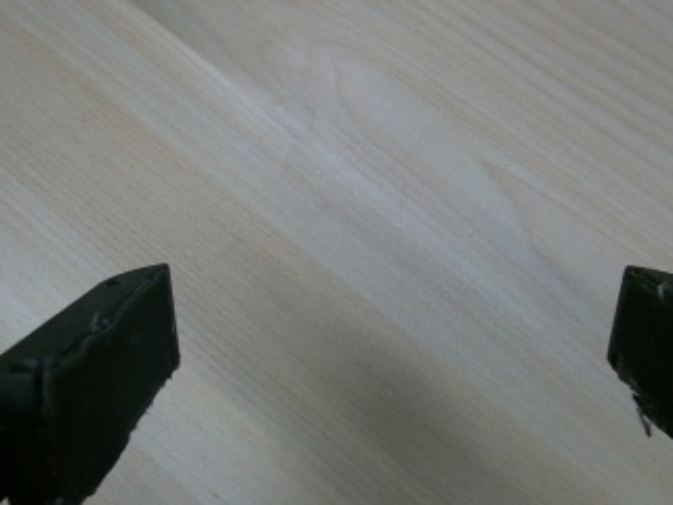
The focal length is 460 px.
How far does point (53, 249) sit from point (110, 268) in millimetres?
21

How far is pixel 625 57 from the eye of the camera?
0.610ft

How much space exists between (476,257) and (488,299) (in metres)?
0.016

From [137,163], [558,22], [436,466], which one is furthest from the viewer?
[558,22]

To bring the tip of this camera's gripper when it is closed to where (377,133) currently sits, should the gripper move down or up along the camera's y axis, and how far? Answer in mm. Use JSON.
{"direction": "up", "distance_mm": 52}

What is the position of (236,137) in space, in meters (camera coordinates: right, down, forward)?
(-0.037, -0.043, 0.173)

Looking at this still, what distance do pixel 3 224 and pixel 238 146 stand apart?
0.086m

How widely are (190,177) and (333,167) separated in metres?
0.052

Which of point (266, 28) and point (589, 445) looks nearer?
point (589, 445)

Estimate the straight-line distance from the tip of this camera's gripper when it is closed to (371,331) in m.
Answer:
0.047

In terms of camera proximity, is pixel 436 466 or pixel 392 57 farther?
pixel 392 57

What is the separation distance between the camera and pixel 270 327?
15.4cm

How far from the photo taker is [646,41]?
18.8 centimetres

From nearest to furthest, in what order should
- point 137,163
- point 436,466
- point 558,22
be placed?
point 436,466
point 137,163
point 558,22

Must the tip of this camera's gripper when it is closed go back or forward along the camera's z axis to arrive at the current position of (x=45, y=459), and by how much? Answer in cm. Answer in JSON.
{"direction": "back", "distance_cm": 5.1}

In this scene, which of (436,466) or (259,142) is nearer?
(436,466)

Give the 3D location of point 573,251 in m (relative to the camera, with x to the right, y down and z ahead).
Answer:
(0.086, 0.000, 0.163)

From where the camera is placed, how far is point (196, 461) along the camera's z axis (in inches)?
5.62

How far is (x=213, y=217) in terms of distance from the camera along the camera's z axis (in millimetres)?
164

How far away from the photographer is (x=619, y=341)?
0.273 feet

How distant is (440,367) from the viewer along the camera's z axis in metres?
0.151

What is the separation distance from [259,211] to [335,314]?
4.6cm

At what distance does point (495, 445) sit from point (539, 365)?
30 mm

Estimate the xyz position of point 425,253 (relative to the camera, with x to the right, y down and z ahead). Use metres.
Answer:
(0.032, 0.000, 0.162)

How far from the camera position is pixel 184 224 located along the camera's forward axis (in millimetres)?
164

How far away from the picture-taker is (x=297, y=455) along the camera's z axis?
14.4cm

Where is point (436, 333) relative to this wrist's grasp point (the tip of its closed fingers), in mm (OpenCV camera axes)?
(21, 21, 42)
